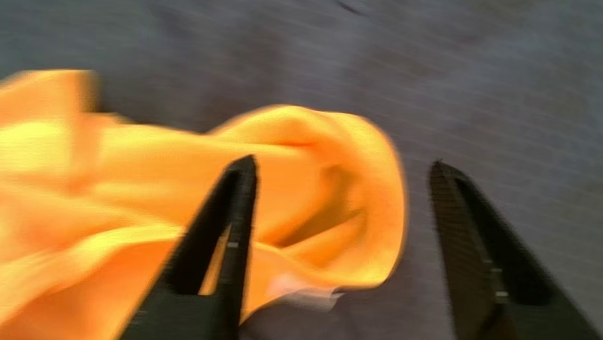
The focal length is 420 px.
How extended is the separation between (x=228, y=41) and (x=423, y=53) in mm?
93

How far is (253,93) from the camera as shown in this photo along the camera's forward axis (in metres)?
0.20

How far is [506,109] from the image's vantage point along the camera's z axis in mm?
200

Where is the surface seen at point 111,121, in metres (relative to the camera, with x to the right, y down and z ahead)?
(-0.087, -0.022, 0.197)

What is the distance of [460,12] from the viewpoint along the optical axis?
20.3cm

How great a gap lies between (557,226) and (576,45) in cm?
8.6

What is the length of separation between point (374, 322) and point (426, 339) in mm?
27

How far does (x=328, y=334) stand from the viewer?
0.659 feet

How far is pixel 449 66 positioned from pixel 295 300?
13.3 centimetres

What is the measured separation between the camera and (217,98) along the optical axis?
201mm

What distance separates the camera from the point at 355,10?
0.20m

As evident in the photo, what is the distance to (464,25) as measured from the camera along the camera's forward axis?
0.665 ft

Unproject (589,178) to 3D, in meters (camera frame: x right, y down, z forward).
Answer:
(0.139, 0.004, 0.201)

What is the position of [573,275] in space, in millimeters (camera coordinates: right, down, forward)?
(133, 52, 203)

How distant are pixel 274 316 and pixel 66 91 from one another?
140 mm

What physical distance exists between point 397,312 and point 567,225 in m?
0.09

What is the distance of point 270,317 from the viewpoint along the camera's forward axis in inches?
7.89

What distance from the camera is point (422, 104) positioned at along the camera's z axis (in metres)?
0.20
